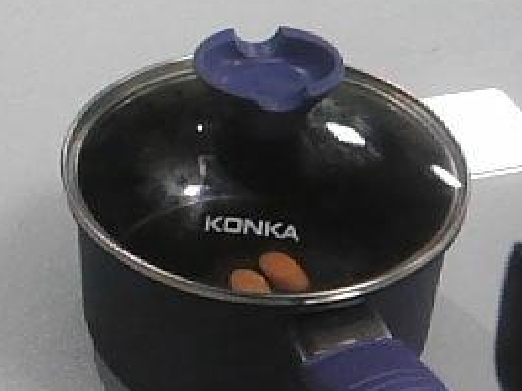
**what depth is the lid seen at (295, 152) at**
Approximately 15.4 in.

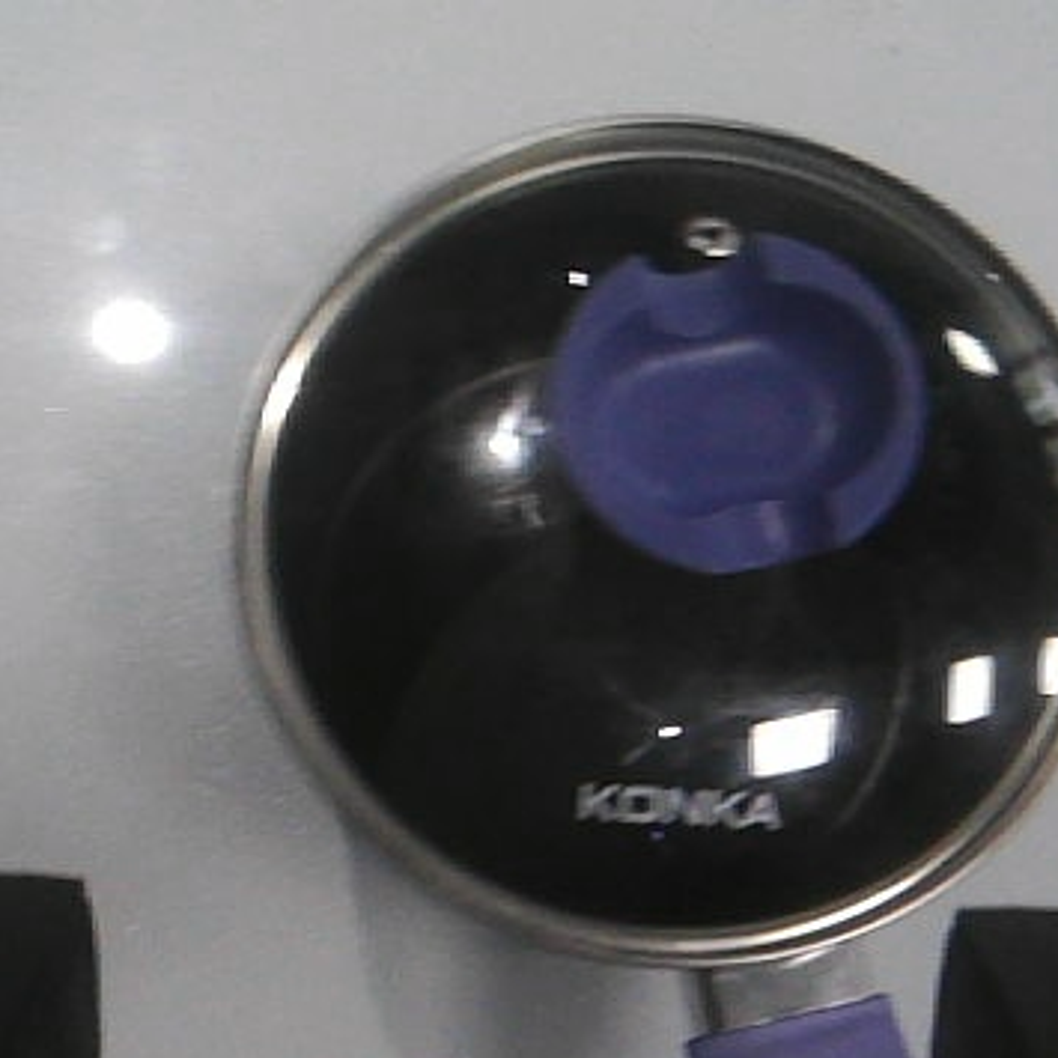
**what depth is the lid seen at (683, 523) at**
Approximately 9.2 in.

